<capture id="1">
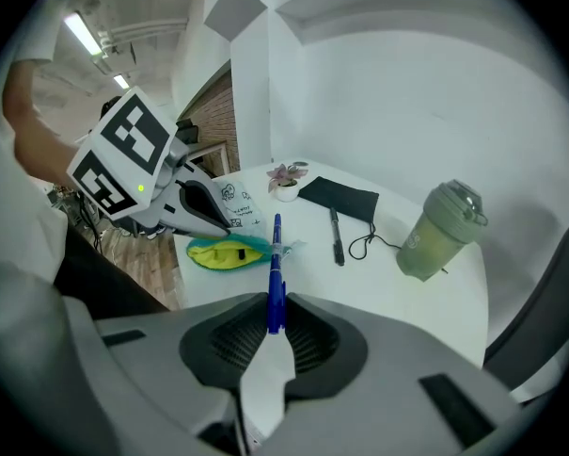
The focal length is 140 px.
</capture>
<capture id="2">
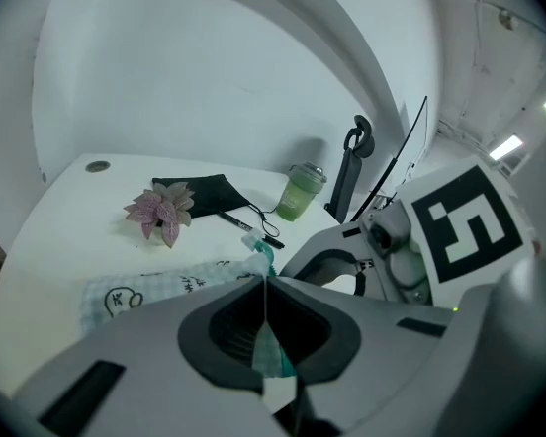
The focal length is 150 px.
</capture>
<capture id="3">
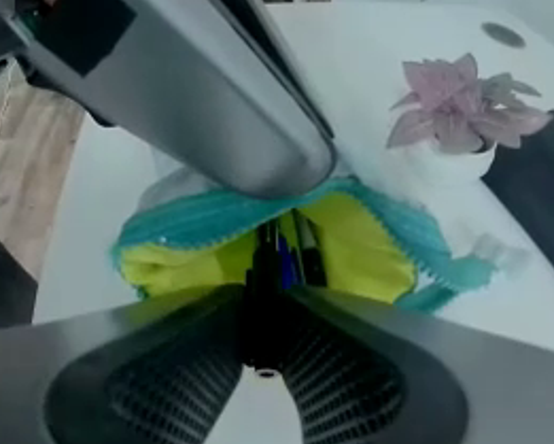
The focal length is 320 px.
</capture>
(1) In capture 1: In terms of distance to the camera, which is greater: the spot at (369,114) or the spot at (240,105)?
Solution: spot at (240,105)
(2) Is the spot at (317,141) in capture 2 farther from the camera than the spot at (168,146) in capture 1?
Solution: yes
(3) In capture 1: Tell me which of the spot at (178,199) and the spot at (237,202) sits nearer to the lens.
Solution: spot at (178,199)
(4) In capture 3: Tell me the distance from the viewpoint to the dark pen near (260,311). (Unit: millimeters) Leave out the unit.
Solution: 104
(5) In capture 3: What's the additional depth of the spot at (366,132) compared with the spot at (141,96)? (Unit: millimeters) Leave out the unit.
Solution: 168
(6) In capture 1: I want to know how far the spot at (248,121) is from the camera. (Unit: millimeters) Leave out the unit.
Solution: 660
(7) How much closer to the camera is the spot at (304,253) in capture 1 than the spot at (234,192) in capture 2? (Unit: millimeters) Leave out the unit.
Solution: 150
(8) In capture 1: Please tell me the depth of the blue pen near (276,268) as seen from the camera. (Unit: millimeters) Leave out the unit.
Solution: 137
